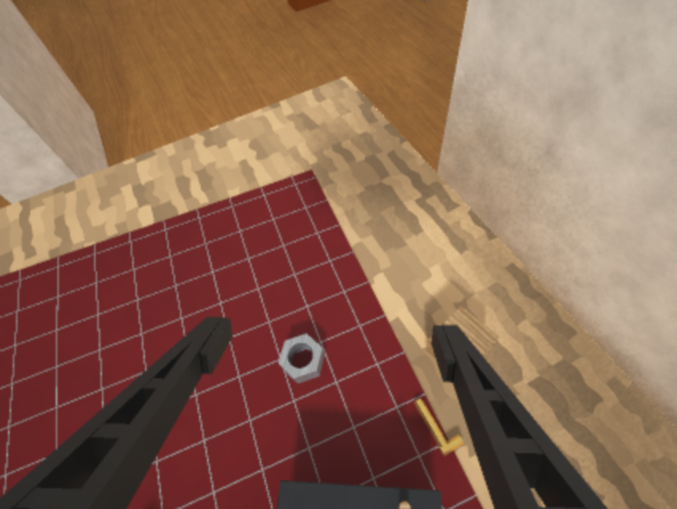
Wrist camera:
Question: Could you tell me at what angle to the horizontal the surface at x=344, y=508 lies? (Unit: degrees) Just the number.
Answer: 0

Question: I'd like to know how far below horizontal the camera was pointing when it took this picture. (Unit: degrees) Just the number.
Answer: 58

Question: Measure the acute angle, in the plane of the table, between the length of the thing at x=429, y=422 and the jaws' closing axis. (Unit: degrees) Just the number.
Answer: 61

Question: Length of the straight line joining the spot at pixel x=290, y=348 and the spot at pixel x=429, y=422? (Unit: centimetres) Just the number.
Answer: 9.7

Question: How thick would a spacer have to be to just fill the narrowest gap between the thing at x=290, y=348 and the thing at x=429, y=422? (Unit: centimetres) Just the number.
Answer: 6.3

